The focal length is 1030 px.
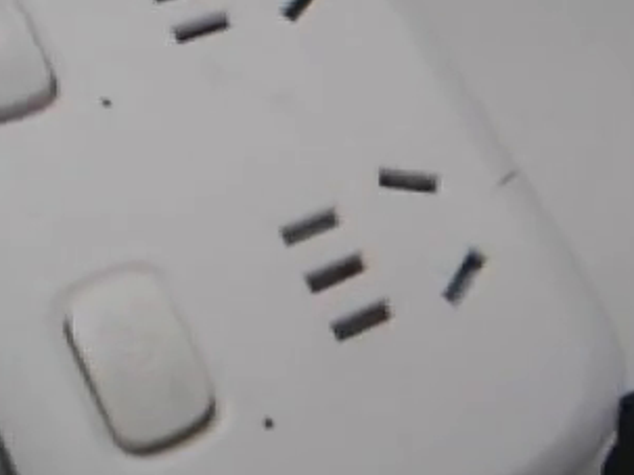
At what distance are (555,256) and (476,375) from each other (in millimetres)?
18

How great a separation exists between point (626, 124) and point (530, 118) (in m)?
0.017

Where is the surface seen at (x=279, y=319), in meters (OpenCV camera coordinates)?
(-0.004, 0.009, 0.113)

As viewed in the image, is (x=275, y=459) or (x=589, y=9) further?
(x=589, y=9)

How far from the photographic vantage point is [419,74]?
0.415 feet

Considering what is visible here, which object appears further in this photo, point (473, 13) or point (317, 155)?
point (473, 13)

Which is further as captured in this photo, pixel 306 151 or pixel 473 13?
pixel 473 13

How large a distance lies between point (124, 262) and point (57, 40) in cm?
2.8

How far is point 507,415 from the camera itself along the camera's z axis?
0.109m

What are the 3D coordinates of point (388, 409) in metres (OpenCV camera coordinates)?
(0.008, 0.018, 0.109)

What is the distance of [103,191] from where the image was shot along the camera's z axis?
0.376ft

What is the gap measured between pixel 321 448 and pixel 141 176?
37mm

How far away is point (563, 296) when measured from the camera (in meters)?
0.116

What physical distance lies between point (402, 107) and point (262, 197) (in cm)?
2.1

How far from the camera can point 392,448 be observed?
0.107m

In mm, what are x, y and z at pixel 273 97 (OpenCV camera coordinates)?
(-5, -17, 123)

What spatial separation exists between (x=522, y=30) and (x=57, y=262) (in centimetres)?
9.5

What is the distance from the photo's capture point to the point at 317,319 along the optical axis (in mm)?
114

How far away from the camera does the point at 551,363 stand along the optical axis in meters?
0.112

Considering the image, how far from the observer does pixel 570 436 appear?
11.0cm

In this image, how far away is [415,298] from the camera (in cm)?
11.6
